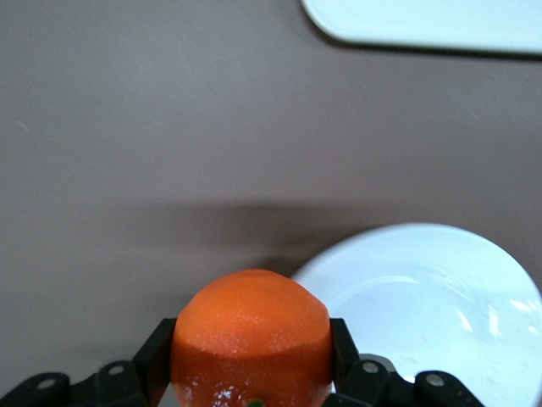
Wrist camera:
Q: Depth-wise, the point at <19, 124> or the orange at <251, 339>: which comes first?
A) the orange at <251, 339>
B) the point at <19, 124>
A: A)
Q: Depth-wise, the point at <190, 394> or the point at <19, 140>: which comes first?
A) the point at <190, 394>
B) the point at <19, 140>
A: A)
Q: Depth-wise, the point at <505, 376> or the point at <472, 36>: which comes first?
A) the point at <505, 376>
B) the point at <472, 36>
A: B)
Q: Depth-wise, the point at <171, 331> or the point at <235, 131>: which comes first?
A) the point at <235, 131>
B) the point at <171, 331>
A: B)
Q: From the orange at <251, 339>, how far is the point at <235, 131>?
A) 13.6 cm
B) 4.5 cm
C) 2.6 cm
D) 7.9 cm
A: A)
Q: how far the point at <190, 394> from the point at <19, 124>
A) 39.4 cm
B) 82.0 cm
C) 19.0 cm
A: C)
